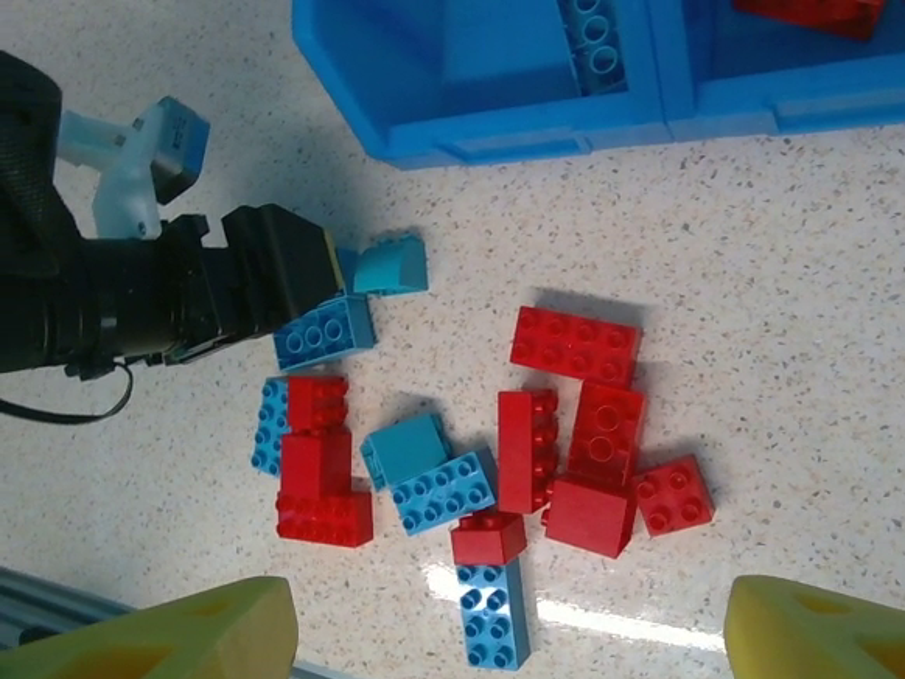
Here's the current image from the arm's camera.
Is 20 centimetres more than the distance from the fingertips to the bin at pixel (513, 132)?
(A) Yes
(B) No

B

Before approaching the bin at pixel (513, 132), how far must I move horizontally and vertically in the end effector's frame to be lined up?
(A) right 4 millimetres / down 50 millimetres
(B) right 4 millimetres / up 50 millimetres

B

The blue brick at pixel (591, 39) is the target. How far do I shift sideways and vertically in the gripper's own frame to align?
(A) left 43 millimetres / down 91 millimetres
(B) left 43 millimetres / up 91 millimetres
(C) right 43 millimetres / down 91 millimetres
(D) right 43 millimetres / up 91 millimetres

D

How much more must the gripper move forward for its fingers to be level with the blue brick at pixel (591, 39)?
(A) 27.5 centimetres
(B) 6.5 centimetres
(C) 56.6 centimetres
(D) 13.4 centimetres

A

